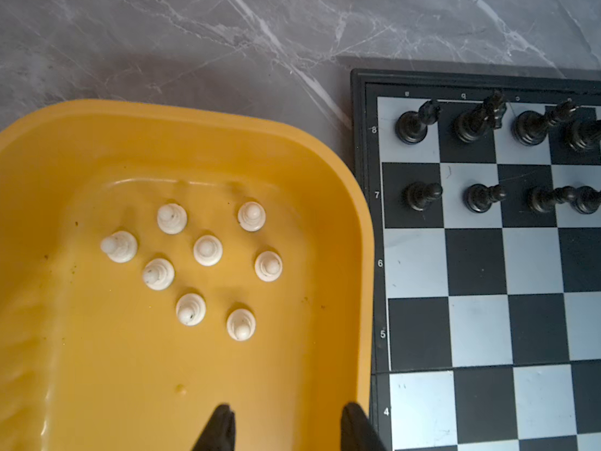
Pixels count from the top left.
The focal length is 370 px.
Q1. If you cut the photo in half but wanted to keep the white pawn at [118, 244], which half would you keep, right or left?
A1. left

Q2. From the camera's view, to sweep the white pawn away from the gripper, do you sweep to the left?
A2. yes

